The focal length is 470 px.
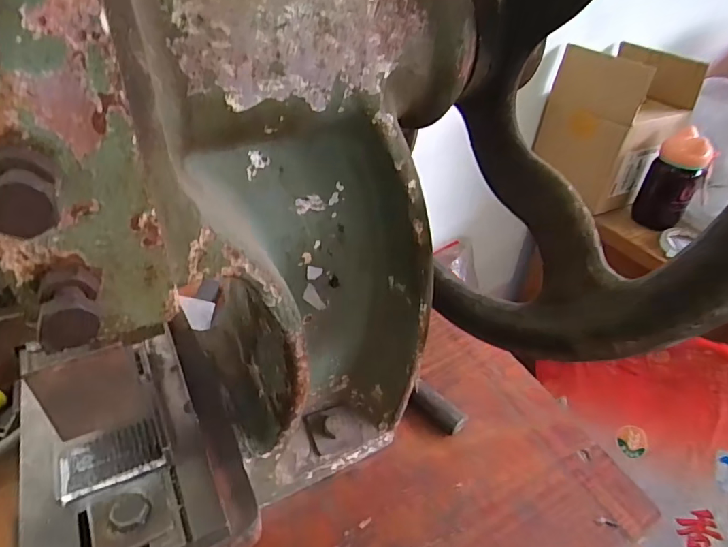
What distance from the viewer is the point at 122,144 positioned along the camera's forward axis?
0.152 metres

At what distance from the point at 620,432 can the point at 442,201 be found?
1.559ft

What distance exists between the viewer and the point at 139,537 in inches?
10.21

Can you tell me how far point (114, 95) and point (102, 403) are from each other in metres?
0.171

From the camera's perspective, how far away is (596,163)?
28.68 inches

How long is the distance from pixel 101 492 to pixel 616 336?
0.303 metres

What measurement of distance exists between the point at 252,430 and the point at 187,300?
22.3 centimetres

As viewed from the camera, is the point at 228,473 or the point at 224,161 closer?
the point at 224,161

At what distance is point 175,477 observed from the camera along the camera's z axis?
0.289m

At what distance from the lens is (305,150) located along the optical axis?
272 mm

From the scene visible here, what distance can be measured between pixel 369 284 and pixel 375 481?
6.65 inches

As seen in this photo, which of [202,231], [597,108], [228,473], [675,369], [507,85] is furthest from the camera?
[597,108]

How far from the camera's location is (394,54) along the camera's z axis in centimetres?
23.3

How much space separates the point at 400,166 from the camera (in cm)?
26.9

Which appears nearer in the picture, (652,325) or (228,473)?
(652,325)

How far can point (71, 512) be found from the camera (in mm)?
269

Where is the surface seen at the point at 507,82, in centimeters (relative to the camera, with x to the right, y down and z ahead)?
(8.6, -11.5, 28.1)

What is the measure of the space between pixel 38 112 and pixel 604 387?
0.762 metres

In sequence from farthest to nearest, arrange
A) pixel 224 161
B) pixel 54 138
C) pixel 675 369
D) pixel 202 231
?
pixel 675 369, pixel 224 161, pixel 202 231, pixel 54 138

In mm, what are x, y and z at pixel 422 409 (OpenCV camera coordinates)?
(55, 128, 441)

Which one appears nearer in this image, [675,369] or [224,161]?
[224,161]

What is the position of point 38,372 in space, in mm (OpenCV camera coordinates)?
(-151, 46, 219)

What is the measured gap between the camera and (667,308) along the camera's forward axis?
0.704 ft
